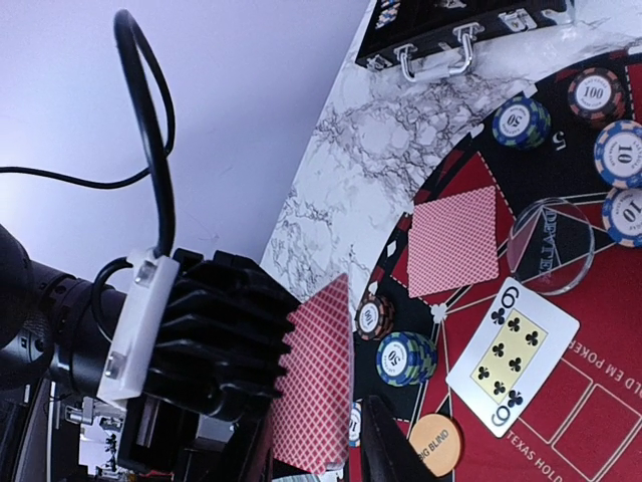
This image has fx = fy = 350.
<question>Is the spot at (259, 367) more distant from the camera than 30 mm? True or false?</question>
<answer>True.</answer>
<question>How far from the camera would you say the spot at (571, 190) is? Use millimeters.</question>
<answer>Roughly 177 mm.</answer>
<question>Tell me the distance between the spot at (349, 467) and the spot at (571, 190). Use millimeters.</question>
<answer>Roughly 296 mm.</answer>
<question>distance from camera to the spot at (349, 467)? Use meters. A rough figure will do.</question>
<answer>Roughly 0.28 m.</answer>
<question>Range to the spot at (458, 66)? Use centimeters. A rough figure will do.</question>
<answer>Roughly 28 cm.</answer>
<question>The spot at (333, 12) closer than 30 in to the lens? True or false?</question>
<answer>True.</answer>
